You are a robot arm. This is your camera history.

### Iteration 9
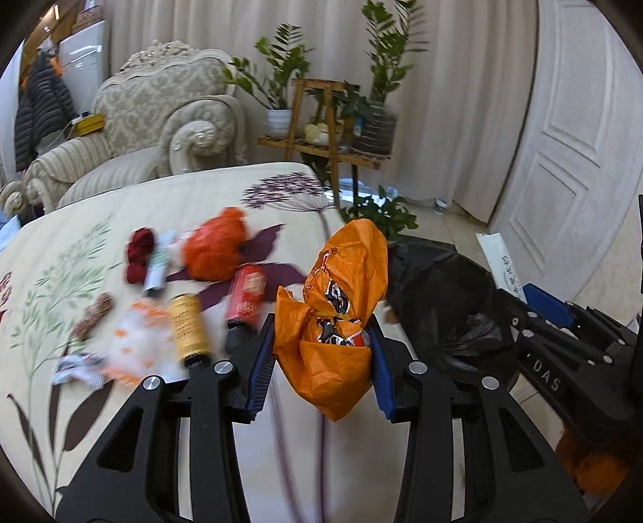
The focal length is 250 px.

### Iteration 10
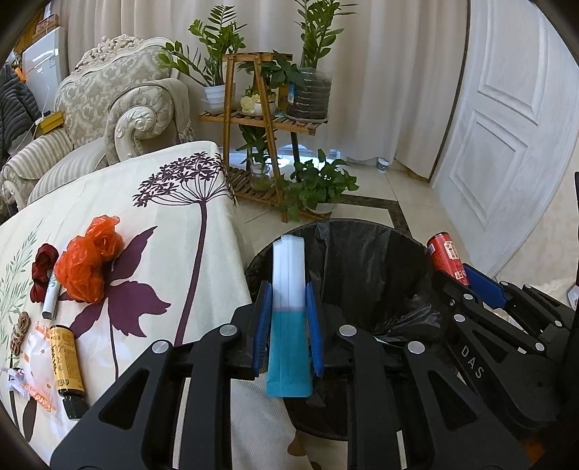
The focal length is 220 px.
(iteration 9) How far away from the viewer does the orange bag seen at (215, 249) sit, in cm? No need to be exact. It's roughly 18 cm from the lens.
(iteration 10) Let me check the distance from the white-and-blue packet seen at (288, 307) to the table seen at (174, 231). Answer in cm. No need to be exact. ~13 cm
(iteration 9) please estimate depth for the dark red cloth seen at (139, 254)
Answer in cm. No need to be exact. It's 19 cm away.
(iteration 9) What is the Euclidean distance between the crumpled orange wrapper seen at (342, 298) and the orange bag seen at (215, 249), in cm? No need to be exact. Around 12 cm, point to point.
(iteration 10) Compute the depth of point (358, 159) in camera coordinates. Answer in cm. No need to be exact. It's roughly 152 cm from the lens.
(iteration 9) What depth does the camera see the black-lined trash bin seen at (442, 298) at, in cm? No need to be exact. That's 37 cm.
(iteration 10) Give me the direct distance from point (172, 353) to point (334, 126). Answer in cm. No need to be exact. roughly 157 cm
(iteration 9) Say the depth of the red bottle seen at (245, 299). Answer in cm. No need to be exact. About 16 cm from the camera.
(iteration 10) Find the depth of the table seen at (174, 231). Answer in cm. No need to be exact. Approximately 18 cm.
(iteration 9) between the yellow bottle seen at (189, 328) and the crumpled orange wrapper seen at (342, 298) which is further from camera That's the yellow bottle.
